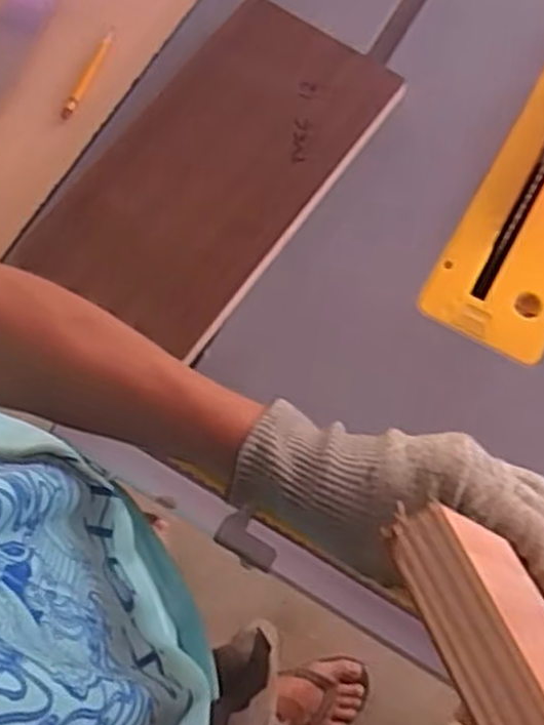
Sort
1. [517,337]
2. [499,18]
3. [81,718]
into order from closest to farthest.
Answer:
[81,718] < [517,337] < [499,18]

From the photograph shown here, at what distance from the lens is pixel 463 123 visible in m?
0.627

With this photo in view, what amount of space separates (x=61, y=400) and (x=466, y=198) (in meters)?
0.357

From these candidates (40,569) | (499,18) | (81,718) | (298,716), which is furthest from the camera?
(298,716)

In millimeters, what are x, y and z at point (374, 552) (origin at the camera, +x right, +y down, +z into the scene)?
(46, 85, 371)

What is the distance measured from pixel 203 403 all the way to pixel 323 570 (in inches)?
7.70

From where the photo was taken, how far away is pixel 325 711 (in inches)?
49.75

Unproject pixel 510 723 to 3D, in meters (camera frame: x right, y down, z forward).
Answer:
(0.059, 0.089, 0.208)

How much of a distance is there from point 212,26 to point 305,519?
0.435 meters

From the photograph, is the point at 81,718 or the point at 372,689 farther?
the point at 372,689

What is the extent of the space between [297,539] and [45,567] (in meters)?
0.221

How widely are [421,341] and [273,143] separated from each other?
186 mm

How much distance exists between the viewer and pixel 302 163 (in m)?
0.586

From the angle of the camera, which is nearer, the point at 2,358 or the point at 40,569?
the point at 40,569

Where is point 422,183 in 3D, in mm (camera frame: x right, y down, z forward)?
(118, -141, 613)

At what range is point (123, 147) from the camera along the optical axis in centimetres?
60.4

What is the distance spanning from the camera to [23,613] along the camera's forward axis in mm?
324

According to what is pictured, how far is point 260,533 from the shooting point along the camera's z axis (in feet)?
1.792

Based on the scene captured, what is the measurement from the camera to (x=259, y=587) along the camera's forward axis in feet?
4.400

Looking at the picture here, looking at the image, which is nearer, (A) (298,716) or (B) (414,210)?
(B) (414,210)

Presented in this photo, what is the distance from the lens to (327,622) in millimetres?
1325

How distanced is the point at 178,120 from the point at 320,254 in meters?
0.156

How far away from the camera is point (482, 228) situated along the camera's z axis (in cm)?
59.6
